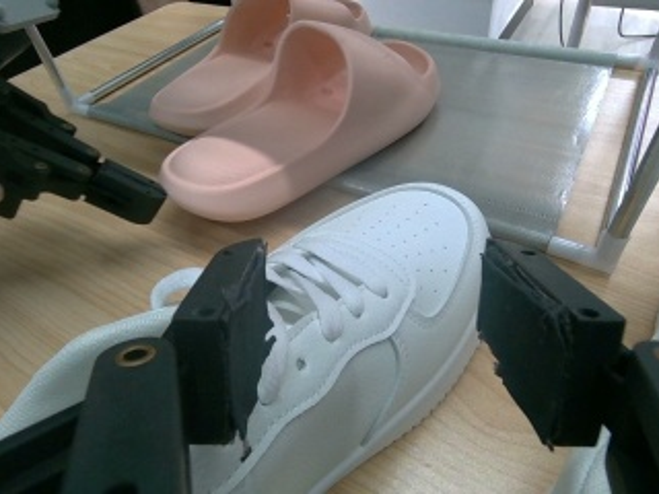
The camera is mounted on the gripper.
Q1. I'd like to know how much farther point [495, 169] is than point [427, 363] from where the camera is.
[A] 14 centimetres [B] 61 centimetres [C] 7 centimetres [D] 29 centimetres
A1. [A] 14 centimetres

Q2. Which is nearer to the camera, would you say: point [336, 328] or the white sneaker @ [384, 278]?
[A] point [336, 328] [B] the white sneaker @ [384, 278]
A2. [A] point [336, 328]

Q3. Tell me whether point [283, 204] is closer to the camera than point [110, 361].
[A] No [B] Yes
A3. [A] No

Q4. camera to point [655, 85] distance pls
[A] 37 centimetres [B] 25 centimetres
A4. [A] 37 centimetres

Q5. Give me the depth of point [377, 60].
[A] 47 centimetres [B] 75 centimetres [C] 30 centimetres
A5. [C] 30 centimetres

